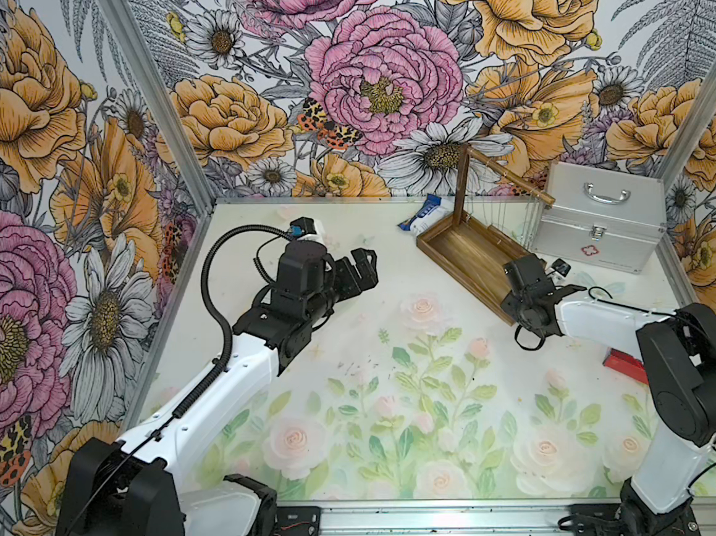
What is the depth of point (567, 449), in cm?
84.1
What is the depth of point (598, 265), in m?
1.091
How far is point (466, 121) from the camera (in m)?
1.098
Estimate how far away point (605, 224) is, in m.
1.009
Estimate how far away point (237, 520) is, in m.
0.611
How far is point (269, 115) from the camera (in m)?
1.087
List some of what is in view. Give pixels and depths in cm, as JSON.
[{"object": "aluminium front rail", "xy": [376, 531], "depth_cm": 76.9}]
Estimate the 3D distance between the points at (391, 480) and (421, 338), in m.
0.277
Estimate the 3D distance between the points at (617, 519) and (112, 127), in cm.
112.1
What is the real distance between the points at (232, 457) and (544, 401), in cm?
58.0
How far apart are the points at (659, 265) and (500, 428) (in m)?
0.567
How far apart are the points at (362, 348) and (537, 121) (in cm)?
65.0
